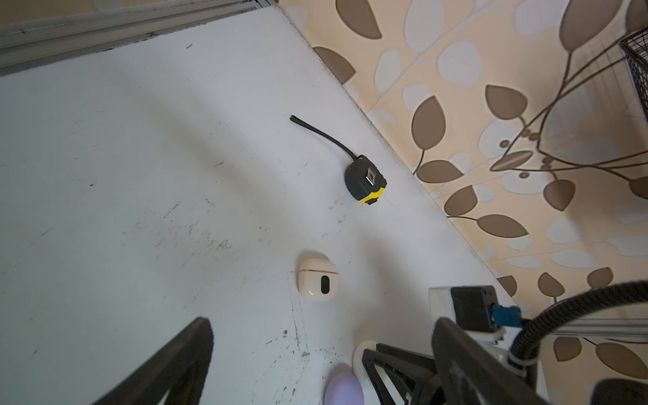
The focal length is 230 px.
The tape measure seen at [367, 179] closer than 640 millimetres to the fingertips? Reply YES or NO.
YES
